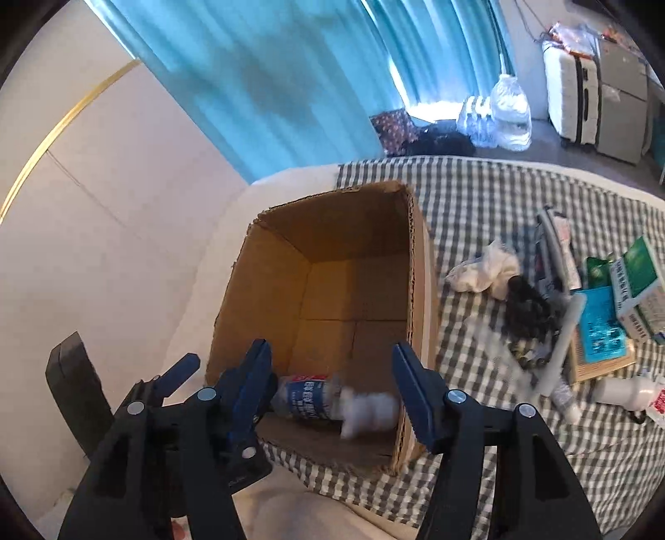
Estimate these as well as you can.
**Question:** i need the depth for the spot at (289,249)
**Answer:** Estimated at 15.5 inches.

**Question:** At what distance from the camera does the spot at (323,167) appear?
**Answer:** It's about 22.5 inches away.

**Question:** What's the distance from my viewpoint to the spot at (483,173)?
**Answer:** It's 13.3 inches away.

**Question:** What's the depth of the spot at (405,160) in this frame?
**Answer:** Around 17.5 inches.

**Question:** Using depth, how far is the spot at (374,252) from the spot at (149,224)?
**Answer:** Around 20.6 inches.

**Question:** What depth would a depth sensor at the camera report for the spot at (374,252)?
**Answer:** It's about 14.8 inches away.

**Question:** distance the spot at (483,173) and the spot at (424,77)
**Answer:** It comes to 68.8 inches.

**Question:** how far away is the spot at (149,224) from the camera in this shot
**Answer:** Its depth is about 19.3 inches.

